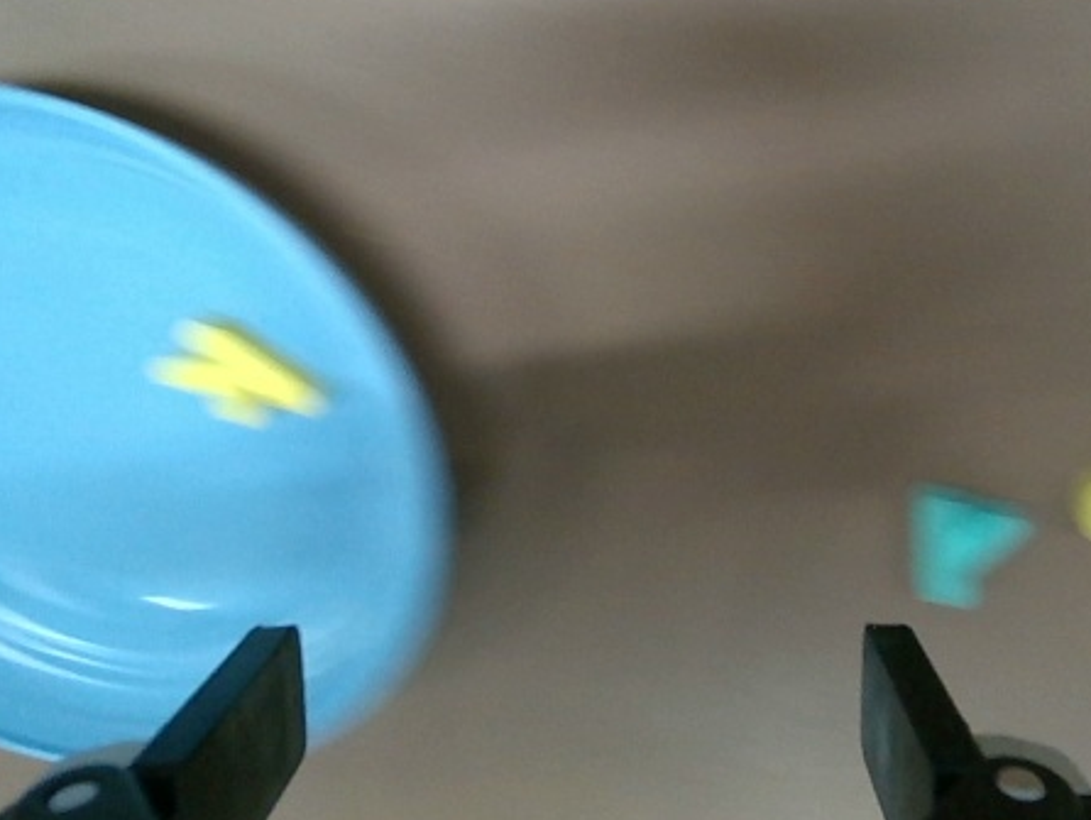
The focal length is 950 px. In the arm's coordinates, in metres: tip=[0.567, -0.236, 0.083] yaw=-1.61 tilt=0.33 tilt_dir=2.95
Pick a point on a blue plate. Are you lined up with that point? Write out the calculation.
Blue plate: pixel (145, 434)
Going straight down, the gripper lands at: (623, 388)
Error right in the picture ≈ -0.127 m
Error up in the picture ≈ -0.011 m
Picture right, in the arm's axes = (cos(yaw), sin(yaw)) = (cos(-1.61), sin(-1.61)) = (-0.039, -0.999)
Picture up, in the arm's axes = (-sin(yaw), cos(yaw)) = (0.999, -0.039)
Move = error right × picture right + error up × picture up = -0.127 × (-0.039, -0.999) + (-0.011) × (0.999, -0.039) = (-0.006, 0.127) m
New position = tip + move = (0.567, -0.236) + (-0.006, 0.127) = (0.561, -0.109) m
Distance to move = √((-0.006)² + 0.127²) = 0.127 m
Lined up (within 0.02 m)? 0.127 ≥ 0.02, so no
